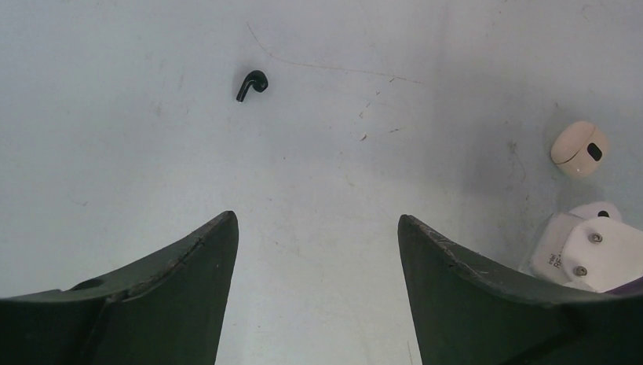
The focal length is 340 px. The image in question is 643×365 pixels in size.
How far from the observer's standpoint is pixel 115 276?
8.3 cm

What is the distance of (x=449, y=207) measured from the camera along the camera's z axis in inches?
12.37

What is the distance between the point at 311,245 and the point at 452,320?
20.5 cm

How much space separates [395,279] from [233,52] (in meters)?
0.244

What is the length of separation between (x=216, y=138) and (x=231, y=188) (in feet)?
0.143

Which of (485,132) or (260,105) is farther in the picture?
(485,132)

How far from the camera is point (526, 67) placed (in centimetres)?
34.3

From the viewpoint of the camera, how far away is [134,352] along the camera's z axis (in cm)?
7.0

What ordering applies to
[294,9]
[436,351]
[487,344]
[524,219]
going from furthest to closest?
[524,219], [294,9], [436,351], [487,344]

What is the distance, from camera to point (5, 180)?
0.253 m

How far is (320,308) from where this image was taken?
0.938 ft

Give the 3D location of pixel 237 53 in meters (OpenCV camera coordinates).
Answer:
(-0.073, -0.112, 0.292)

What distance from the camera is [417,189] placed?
310mm

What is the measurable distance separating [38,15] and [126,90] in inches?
3.49

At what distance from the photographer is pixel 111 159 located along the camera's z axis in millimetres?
267

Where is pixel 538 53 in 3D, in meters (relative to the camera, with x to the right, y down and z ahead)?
(0.226, -0.134, 0.347)

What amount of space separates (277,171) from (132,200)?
11.8cm

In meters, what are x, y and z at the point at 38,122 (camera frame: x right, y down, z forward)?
(-0.221, -0.047, 0.261)

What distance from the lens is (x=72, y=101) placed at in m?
0.266

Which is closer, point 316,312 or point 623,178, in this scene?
point 316,312

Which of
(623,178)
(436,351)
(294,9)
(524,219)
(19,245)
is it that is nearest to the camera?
(436,351)

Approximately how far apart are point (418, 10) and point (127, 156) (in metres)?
0.296
